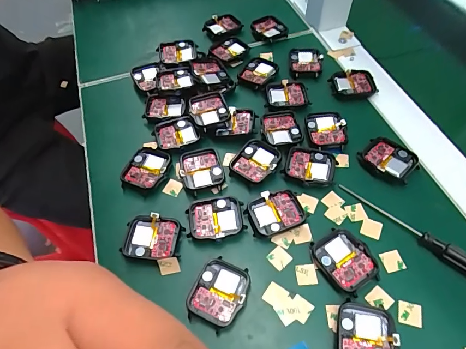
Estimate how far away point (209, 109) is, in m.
0.332
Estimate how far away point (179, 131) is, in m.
0.327
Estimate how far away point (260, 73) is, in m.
0.375
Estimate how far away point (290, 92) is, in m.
0.351
